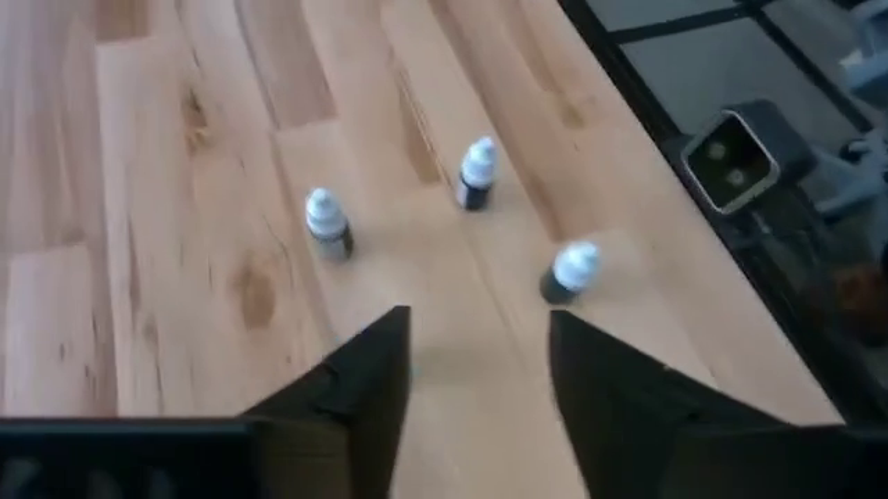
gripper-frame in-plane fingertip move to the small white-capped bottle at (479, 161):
right: 0.005 meters and up: 0.023 meters
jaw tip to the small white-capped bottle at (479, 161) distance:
0.125 meters
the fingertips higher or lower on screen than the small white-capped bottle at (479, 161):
lower
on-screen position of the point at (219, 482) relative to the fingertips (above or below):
below
